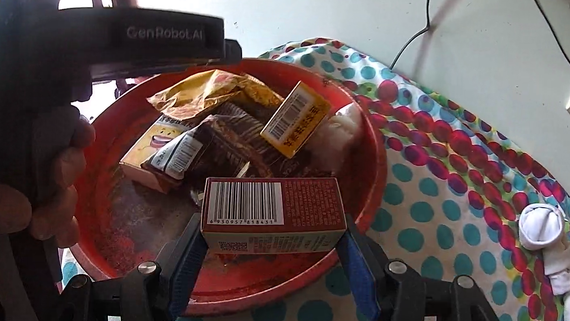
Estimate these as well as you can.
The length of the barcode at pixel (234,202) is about 3 centimeters.
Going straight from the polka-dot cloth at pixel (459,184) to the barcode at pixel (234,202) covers 25 centimeters.
